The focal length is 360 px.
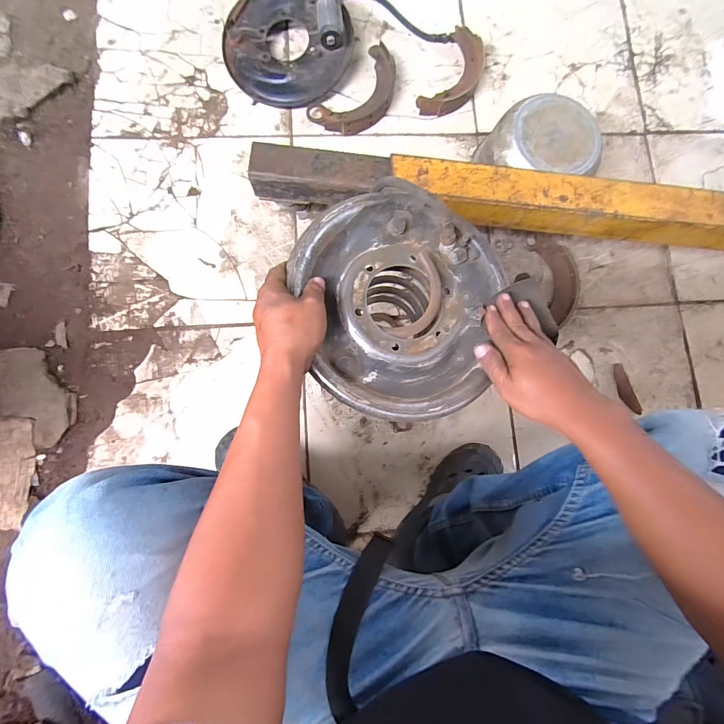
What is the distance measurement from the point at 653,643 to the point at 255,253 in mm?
777

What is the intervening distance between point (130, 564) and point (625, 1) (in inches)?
54.52

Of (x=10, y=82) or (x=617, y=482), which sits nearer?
(x=617, y=482)

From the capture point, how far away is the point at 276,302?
13.91 inches

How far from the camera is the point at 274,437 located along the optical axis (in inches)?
11.70

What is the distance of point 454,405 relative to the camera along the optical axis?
40.1 cm

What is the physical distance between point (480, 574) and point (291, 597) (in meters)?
0.212

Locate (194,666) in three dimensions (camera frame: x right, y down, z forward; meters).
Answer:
(-0.094, 0.171, 0.203)

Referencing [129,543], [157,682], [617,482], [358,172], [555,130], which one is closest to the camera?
[157,682]

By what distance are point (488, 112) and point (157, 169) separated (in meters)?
0.710

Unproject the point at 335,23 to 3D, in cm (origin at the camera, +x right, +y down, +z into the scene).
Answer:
(-5.2, -65.3, 70.0)

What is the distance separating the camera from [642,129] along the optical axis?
2.669 ft

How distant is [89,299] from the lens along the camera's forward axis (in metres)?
0.689

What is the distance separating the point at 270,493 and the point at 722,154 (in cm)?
118.2

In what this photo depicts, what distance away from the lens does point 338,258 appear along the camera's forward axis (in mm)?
442

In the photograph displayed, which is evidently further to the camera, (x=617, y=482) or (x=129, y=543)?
(x=617, y=482)

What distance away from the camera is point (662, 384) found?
75.0 centimetres

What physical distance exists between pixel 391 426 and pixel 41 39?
3.357ft

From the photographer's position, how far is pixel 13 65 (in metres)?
0.694

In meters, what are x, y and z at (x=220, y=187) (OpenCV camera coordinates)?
(-0.286, -0.353, 0.734)

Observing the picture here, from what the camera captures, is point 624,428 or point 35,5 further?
point 35,5

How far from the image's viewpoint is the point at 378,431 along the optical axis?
0.693 m

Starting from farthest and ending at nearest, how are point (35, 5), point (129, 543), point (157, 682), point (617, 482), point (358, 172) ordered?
point (35, 5) > point (358, 172) > point (617, 482) > point (129, 543) > point (157, 682)
